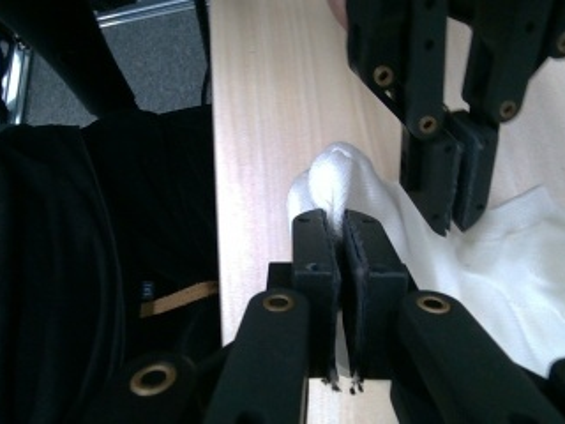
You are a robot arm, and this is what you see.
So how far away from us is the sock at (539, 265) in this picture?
About 6.1 in
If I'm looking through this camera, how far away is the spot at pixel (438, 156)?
About 4.8 in
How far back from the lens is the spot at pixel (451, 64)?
About 8.1 in
